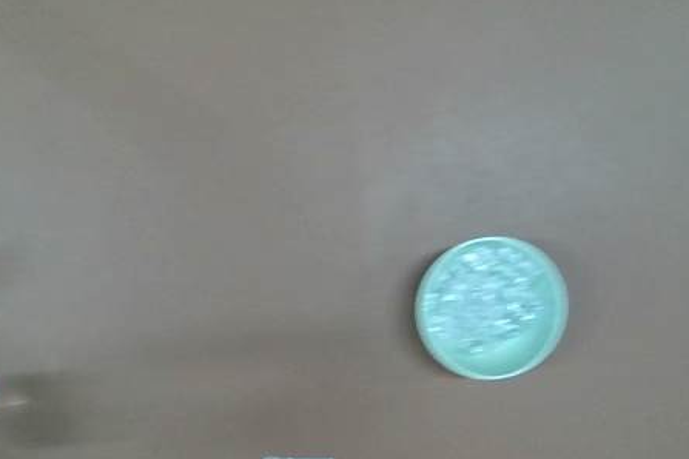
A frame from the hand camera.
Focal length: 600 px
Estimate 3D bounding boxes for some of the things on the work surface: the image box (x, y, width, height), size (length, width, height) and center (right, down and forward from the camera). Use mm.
- light green bowl: [415, 237, 154, 143], [141, 135, 45], [141, 77, 584] mm

